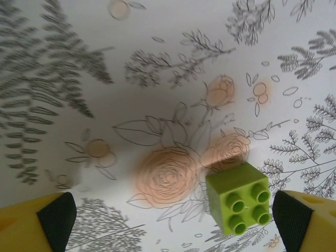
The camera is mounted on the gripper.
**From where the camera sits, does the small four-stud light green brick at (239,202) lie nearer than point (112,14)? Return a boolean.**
False

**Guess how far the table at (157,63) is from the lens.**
The camera is 10.1cm from the table at (157,63).

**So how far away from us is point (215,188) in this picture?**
I'd say 11.8cm.

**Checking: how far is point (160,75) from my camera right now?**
The depth is 10.3cm.

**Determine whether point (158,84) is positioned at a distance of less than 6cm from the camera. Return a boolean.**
False

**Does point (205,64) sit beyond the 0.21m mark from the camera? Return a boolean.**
False

